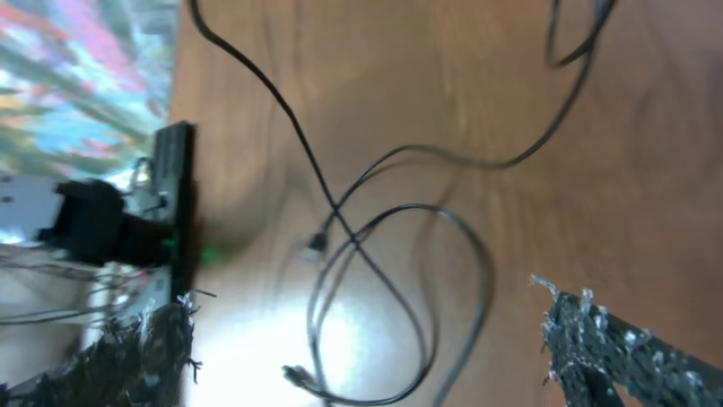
Operator: distance the surface at (197, 365) and the surface at (69, 265)
Reply in plain English.
Robot: ~17.9 cm
Operator: distance the surface at (438, 278) and the surface at (71, 214)
Reply in plain English.
Robot: ~37.8 cm
Operator: distance the surface at (430, 361) and the surface at (212, 49)
Reply in plain English.
Robot: ~61.2 cm
Operator: Is the surface at (475, 80) nearer to the camera than the surface at (212, 49), or the other way round? Reply in plain English.
Robot: The closer one is the surface at (475, 80).
